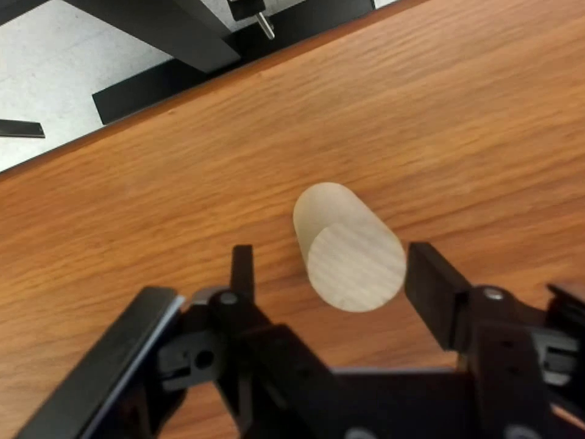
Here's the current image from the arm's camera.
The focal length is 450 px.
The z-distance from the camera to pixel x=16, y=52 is 38.5 inches.
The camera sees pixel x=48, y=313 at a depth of 9.0 inches.
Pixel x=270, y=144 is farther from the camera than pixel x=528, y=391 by 5.0 inches.
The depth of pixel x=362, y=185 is 8.1 inches.
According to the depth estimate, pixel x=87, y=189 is 8.6 inches from the camera.
